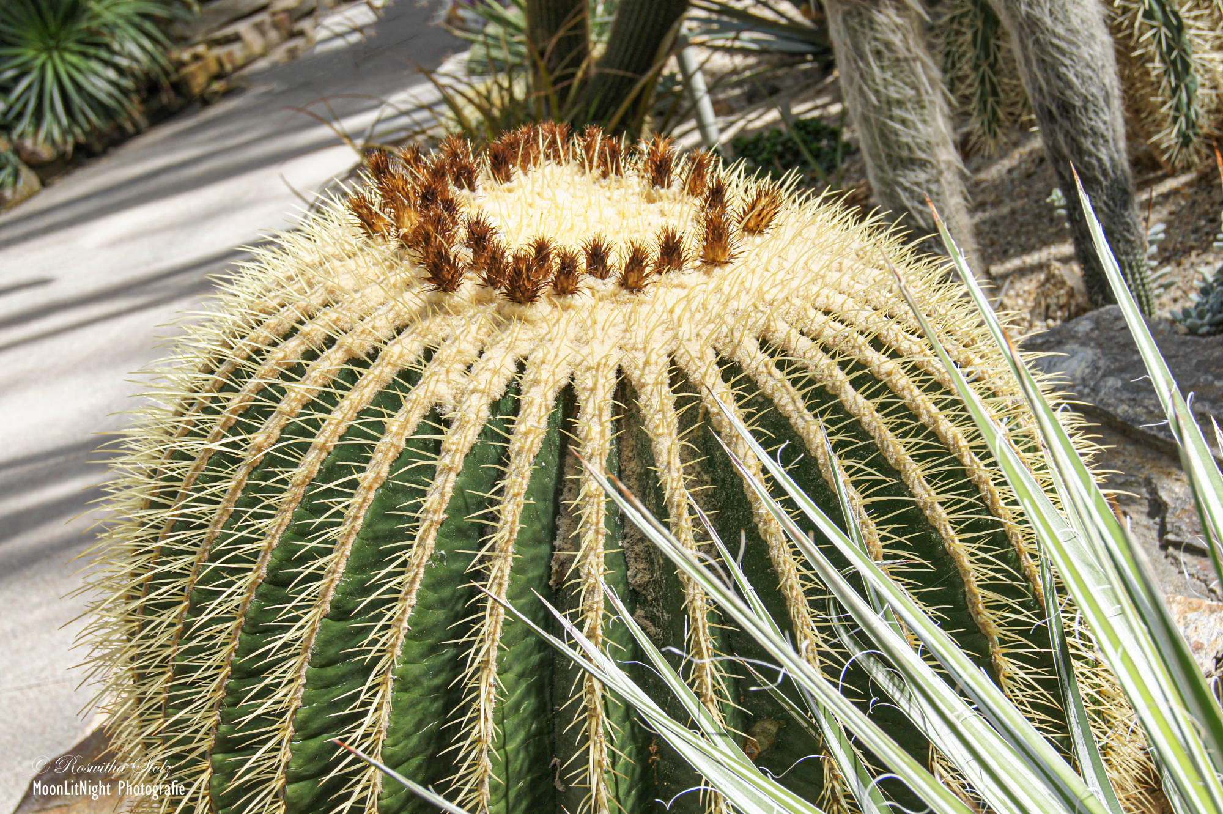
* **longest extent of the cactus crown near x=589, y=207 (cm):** 24
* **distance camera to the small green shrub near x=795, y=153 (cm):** 179
